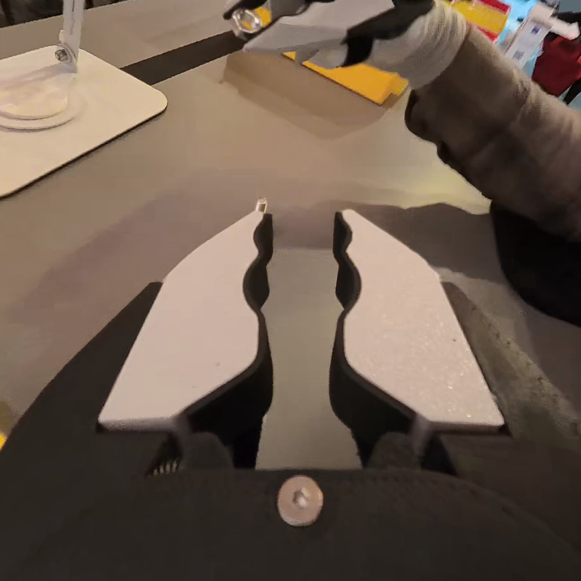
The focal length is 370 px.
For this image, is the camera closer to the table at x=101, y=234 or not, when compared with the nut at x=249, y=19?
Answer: No.
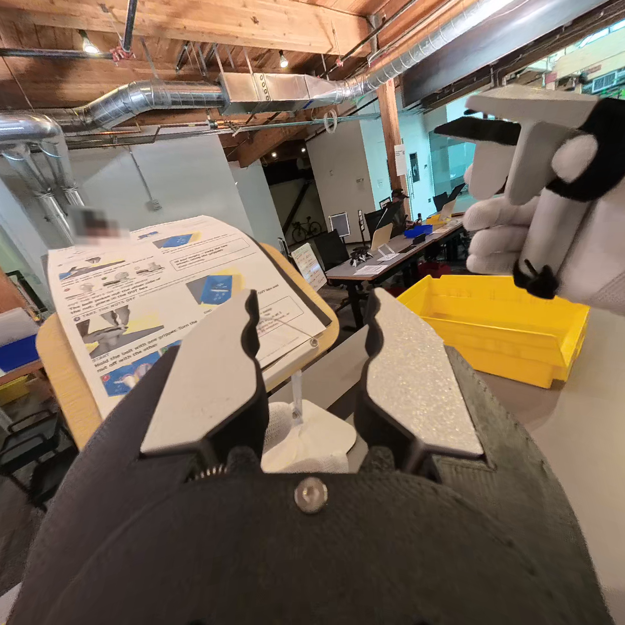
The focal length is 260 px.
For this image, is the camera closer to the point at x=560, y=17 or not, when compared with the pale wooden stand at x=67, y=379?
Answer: No.
